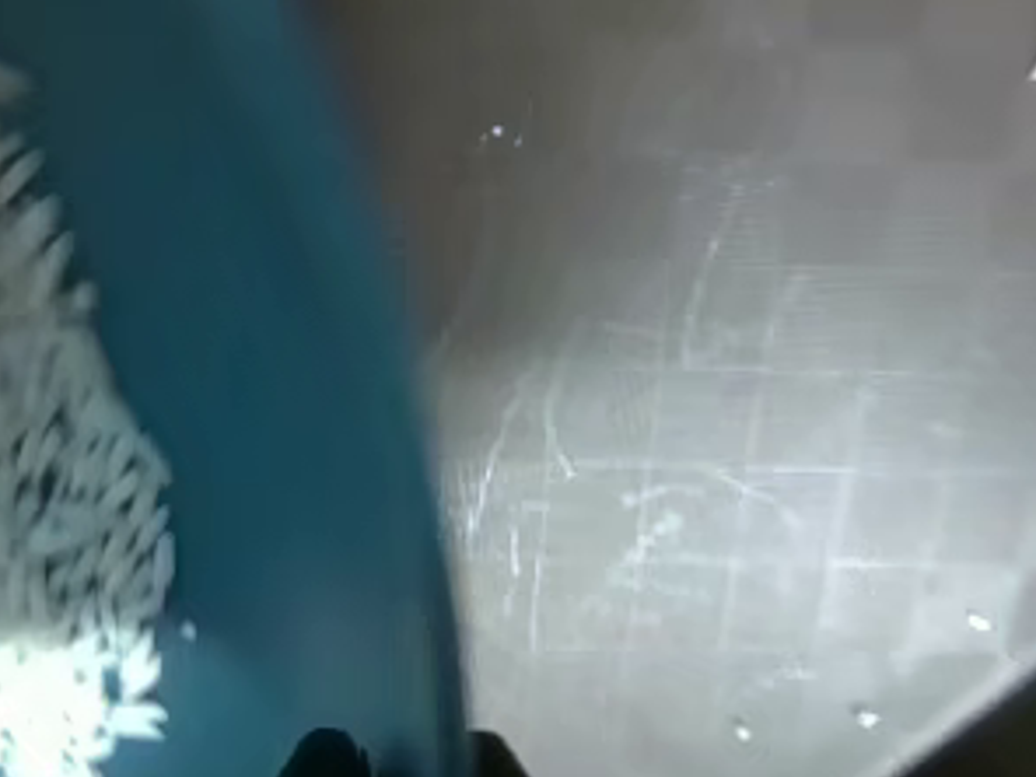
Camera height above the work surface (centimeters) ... 13.2
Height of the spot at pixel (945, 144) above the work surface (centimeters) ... 0.0
